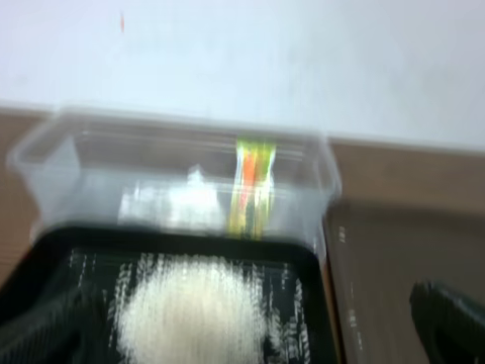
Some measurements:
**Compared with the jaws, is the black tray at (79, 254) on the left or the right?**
Left for the black tray at (79, 254).

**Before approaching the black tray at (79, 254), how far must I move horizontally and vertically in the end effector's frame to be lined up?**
Shift 18.7 cm to the left and 14.8 cm down.

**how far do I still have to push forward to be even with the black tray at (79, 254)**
Around 20.6 cm to go.

